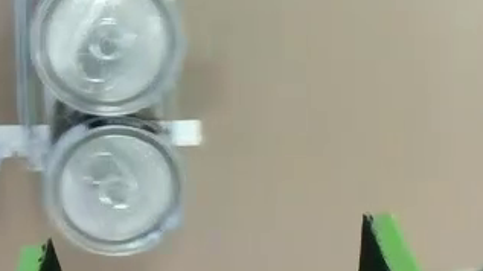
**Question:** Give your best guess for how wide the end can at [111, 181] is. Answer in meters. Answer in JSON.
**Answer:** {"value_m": 0.053}

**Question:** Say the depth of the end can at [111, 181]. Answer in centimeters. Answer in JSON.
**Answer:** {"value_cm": 20.7}

